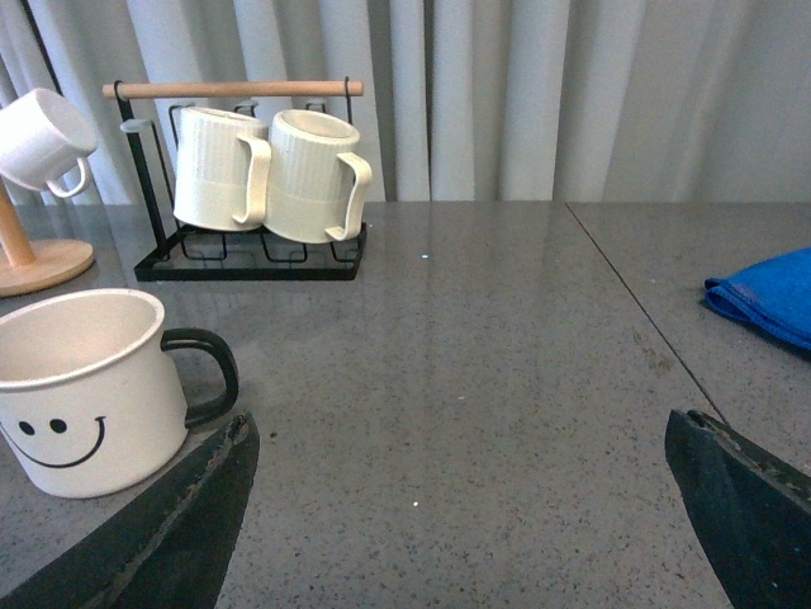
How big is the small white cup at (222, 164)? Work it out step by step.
Physical size ≈ 10.1 cm
Endpoints: (218, 230), (226, 112)
Size in the image = √((226 − 218)² + (230 − 112)²) = 118 px
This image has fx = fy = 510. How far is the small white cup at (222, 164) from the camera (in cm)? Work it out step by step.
Depth = focal length × physical size ÷ size in the image = 510 × 10.1 ÷ 118 = 43.7 cm
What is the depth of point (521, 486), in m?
0.28
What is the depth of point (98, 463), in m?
0.26
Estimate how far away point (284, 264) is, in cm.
53.4
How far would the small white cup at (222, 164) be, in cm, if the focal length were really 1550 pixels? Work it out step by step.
Depth = focal length × physical size ÷ size in the image = 1550 × 10.1 ÷ 118 = 132.7 cm
